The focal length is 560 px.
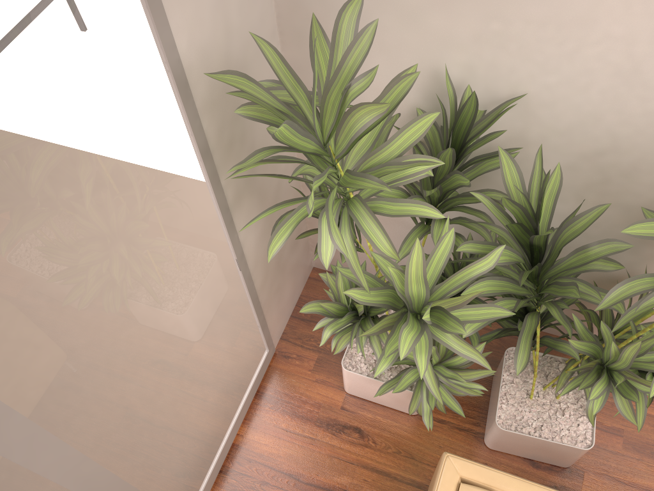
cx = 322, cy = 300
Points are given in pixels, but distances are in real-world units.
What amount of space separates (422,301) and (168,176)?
84cm

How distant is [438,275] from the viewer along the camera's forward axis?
5.61 feet

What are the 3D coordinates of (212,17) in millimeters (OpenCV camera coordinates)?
(-325, -837, 1670)

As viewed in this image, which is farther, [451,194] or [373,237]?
[451,194]

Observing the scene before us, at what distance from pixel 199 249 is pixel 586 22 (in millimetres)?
1408

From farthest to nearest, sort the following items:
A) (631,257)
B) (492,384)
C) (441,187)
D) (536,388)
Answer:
(492,384), (536,388), (631,257), (441,187)

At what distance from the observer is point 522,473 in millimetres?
2718

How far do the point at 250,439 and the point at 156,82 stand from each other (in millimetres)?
1912

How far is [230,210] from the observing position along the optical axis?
214 cm

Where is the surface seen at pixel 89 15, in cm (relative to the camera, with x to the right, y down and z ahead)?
(-50, -61, 121)

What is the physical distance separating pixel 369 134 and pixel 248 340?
140cm

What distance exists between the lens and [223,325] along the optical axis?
2361mm

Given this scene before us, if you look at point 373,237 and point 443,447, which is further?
point 443,447

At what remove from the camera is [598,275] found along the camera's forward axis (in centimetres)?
256

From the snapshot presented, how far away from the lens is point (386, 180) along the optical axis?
1.61 metres

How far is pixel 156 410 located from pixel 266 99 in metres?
1.16

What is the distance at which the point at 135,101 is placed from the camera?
144cm

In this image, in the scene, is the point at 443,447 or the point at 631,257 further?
the point at 443,447

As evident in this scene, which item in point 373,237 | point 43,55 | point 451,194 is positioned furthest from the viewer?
point 451,194

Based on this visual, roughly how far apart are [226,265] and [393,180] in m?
0.88

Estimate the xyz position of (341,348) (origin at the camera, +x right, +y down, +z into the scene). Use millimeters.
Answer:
(74, 192, 2264)

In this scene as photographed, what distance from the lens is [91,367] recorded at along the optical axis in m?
1.58

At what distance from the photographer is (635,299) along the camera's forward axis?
2602 millimetres
